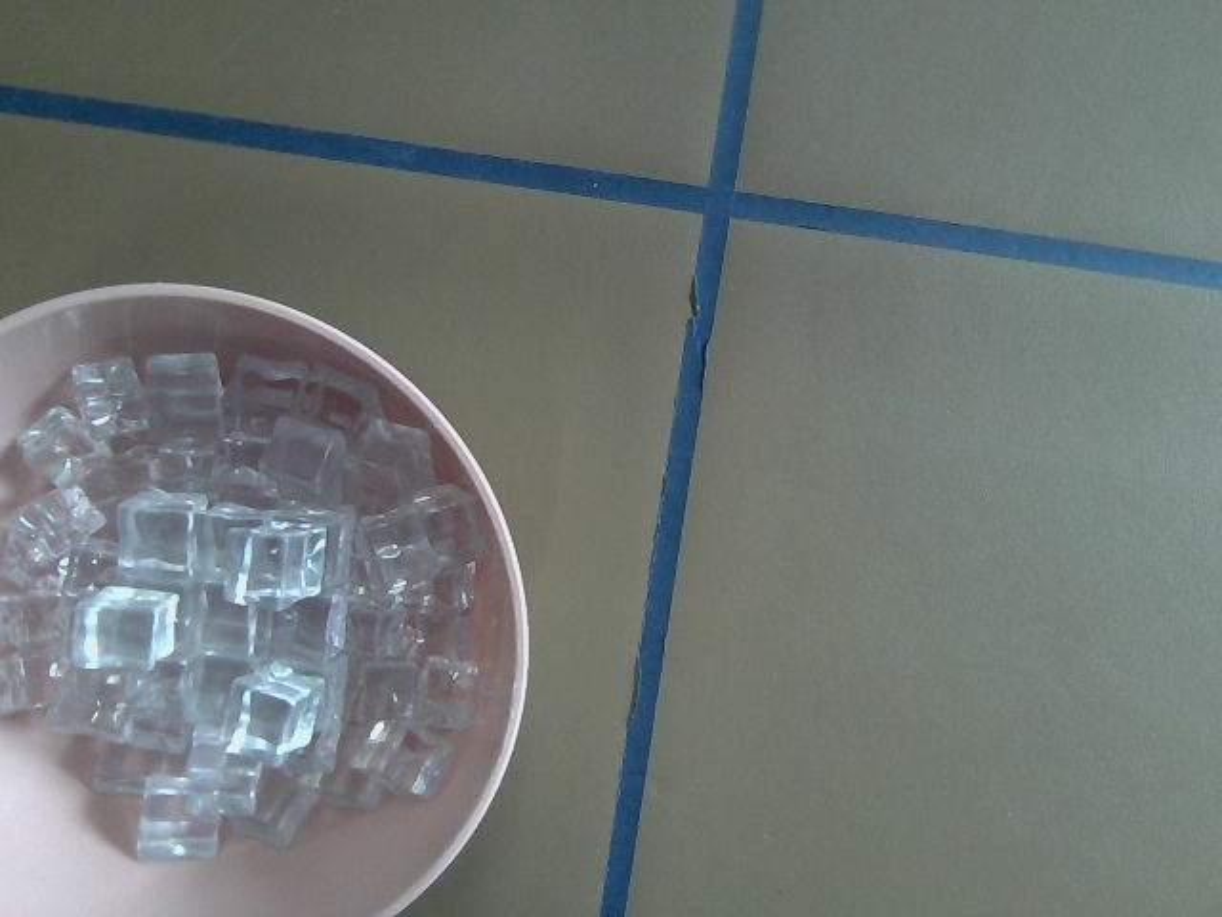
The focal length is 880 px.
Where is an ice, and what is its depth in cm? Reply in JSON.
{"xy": [125, 625], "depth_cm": 28.9}
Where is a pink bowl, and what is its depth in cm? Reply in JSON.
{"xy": [354, 864], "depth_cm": 28.8}
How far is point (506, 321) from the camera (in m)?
0.339
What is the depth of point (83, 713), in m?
0.296
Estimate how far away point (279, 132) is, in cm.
33.4
